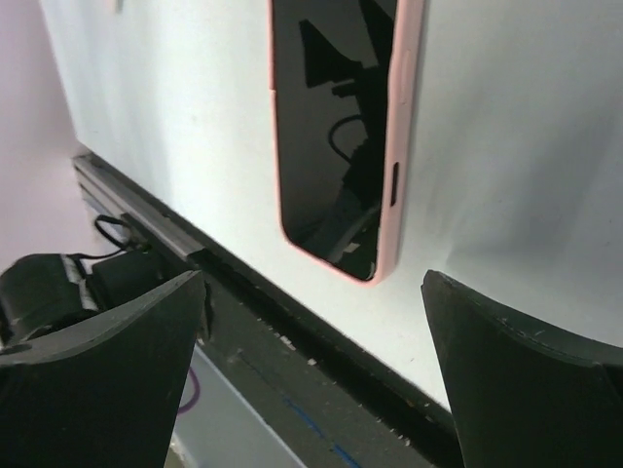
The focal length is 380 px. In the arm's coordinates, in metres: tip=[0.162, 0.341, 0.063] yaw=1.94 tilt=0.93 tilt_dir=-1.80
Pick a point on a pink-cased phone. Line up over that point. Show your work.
Pink-cased phone: at (403, 75)
Going straight down, the gripper lands at: (374, 251)
Gap right in the image ~ 0.006 m
Gap up in the image ~ 0.074 m
Image right, in the arm's axes = (cos(yaw), sin(yaw)) = (cos(1.94), sin(1.94)) = (-0.361, 0.933)
Image up, in the arm's axes = (-sin(yaw), cos(yaw)) = (-0.933, -0.361)
Move = gap right * image right + gap up * image up = 0.006 * (-0.361, 0.933) + 0.074 * (-0.933, -0.361) = (-0.071, -0.021) m
New position = tip + move = (0.162, 0.341) + (-0.071, -0.021) = (0.091, 0.320) m
Distance to move = sqrt((-0.071)**2 + (-0.021)**2) = 0.074 m
Lined up already (within 0.02 m)? 0.074 >= 0.02, so no
